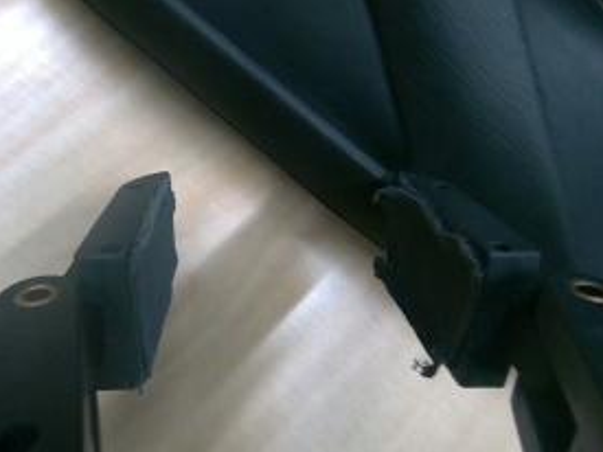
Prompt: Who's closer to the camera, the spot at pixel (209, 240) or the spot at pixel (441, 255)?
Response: Between the spot at pixel (441, 255) and the spot at pixel (209, 240), the nearer to the camera turns out to be the spot at pixel (441, 255).

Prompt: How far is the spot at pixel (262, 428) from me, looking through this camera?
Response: The z-distance from the camera to the spot at pixel (262, 428) is 4.7 inches.

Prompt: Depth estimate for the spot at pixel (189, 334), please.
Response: The range from the camera to the spot at pixel (189, 334) is 4.5 inches.

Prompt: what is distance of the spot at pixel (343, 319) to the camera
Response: Measured from the camera, the spot at pixel (343, 319) is 5.1 inches away.

